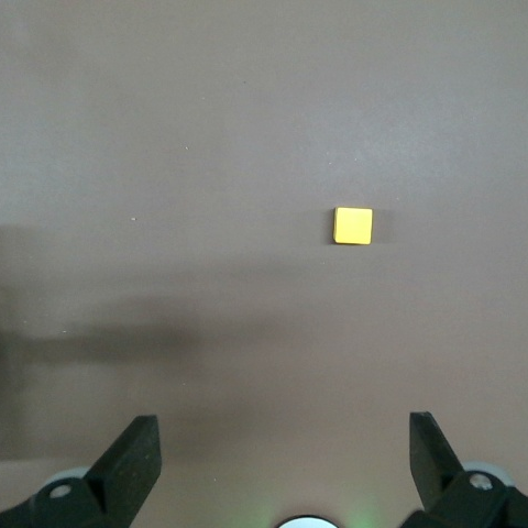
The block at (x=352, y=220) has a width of 5.2 centimeters.
